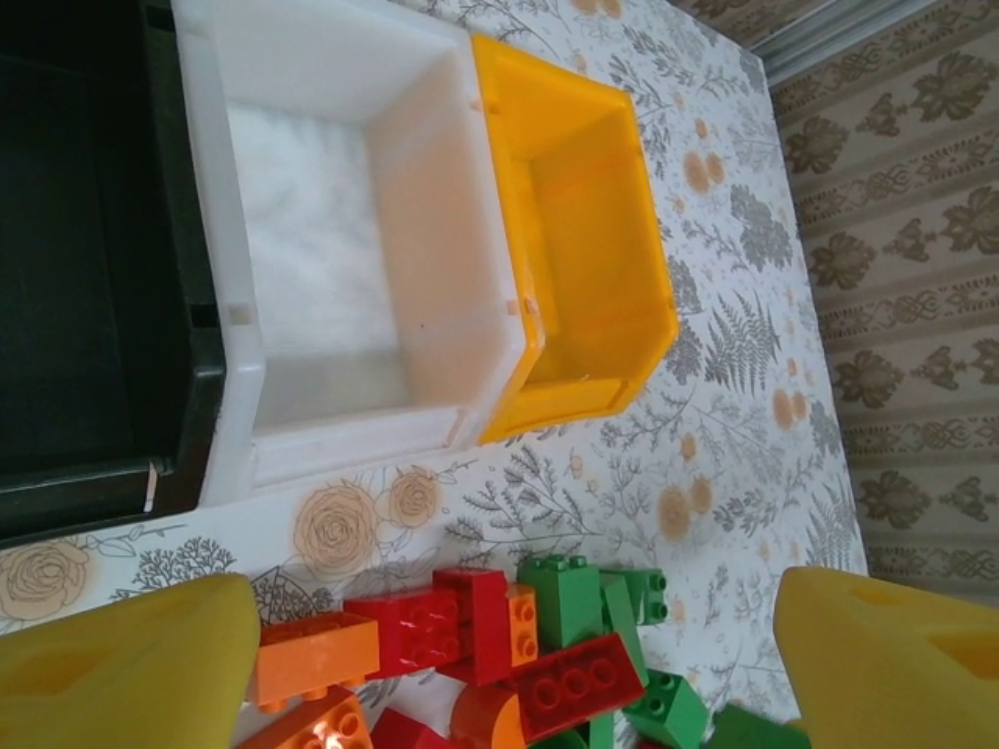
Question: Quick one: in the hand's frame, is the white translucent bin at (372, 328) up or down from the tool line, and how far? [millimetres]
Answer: down by 37

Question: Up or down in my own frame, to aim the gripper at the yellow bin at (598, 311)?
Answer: down

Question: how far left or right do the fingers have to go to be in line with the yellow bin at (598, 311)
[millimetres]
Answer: right by 53

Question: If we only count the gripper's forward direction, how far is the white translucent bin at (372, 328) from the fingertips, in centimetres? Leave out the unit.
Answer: 20.8

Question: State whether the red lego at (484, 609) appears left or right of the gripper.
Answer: left

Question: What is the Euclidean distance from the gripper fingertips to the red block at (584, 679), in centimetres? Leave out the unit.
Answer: 23.4

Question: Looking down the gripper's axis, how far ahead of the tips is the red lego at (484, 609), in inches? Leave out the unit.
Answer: 5.2

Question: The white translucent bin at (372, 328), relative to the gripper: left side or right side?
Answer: left

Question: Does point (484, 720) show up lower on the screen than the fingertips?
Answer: yes

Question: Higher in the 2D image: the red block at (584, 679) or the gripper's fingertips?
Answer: the gripper's fingertips

